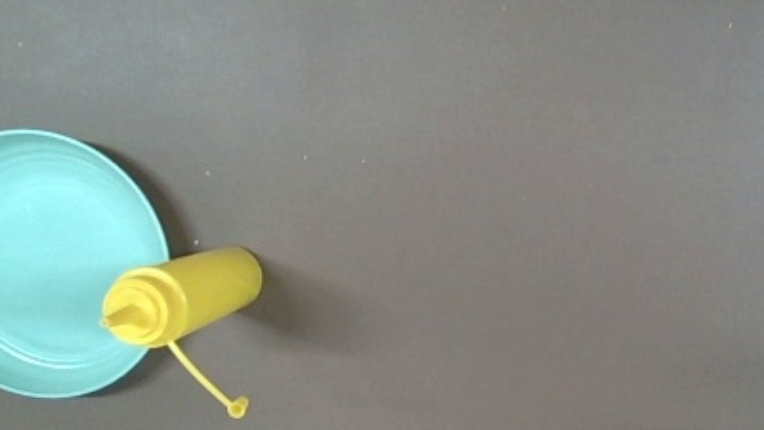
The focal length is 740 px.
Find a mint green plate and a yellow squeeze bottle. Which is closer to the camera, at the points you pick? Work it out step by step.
Mint green plate: at (10, 257), depth ≈ 55.5 cm
Yellow squeeze bottle: at (191, 291), depth ≈ 41.8 cm
Compare the depths: 41.8 < 55.5
Closer: yellow squeeze bottle
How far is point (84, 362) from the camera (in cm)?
55.9
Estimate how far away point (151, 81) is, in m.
0.534
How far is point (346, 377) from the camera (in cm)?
56.4
